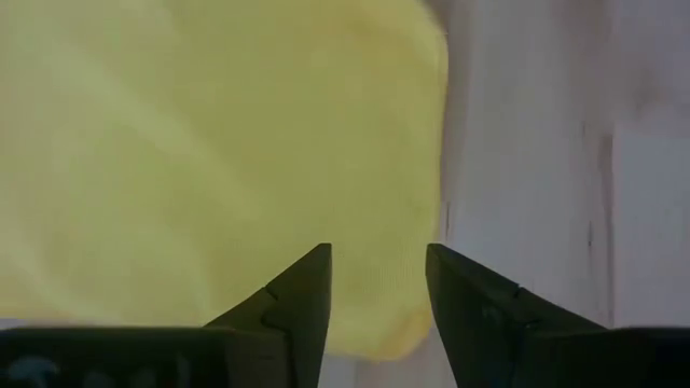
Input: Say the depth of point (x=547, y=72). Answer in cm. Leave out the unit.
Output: 21.9
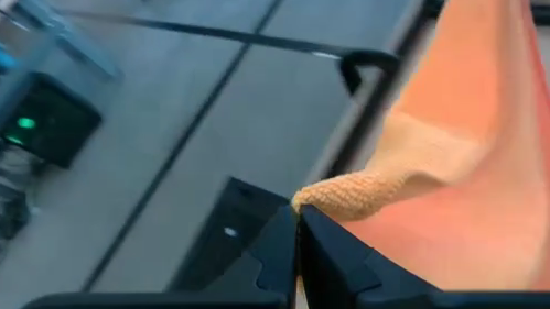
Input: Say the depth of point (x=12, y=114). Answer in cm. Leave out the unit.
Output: 228.7
